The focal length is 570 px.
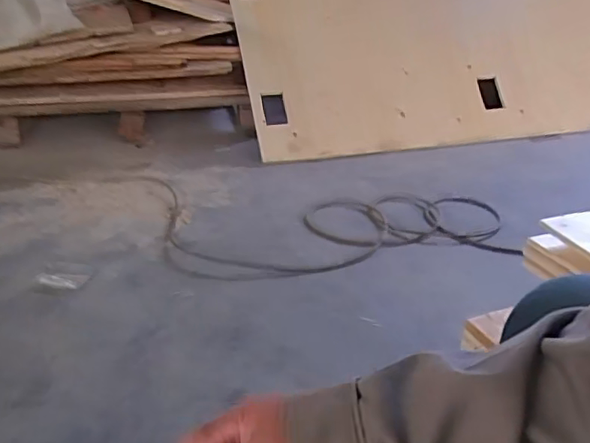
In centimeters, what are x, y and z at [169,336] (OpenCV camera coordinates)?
(-26.2, 24.0, 118.5)

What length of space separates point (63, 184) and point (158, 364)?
3.031ft

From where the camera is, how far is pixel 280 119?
214.6cm

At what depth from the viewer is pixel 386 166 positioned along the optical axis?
199.0 cm

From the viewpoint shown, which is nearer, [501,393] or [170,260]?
[501,393]

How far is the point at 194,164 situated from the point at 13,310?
34.21 inches

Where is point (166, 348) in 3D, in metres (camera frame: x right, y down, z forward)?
(-0.261, 0.258, 1.155)

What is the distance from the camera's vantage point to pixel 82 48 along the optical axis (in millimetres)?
1869

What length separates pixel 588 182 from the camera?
6.962 feet

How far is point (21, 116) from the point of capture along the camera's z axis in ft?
6.89

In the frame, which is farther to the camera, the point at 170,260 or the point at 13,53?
the point at 13,53

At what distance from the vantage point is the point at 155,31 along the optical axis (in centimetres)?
196.5

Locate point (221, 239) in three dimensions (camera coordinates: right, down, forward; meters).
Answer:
(-0.193, 0.046, 1.497)

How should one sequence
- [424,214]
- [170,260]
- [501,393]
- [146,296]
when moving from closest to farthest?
[501,393] < [146,296] < [170,260] < [424,214]

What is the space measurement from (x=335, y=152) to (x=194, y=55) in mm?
632

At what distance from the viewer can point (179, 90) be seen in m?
2.13

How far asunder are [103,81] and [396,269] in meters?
1.27

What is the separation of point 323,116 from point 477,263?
3.053ft

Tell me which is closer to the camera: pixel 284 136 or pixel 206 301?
pixel 206 301

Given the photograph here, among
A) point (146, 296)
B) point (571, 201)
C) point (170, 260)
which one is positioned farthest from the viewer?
point (571, 201)

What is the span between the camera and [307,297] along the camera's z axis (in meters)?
1.31

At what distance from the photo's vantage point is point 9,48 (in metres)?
1.83

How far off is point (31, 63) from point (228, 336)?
1223 millimetres
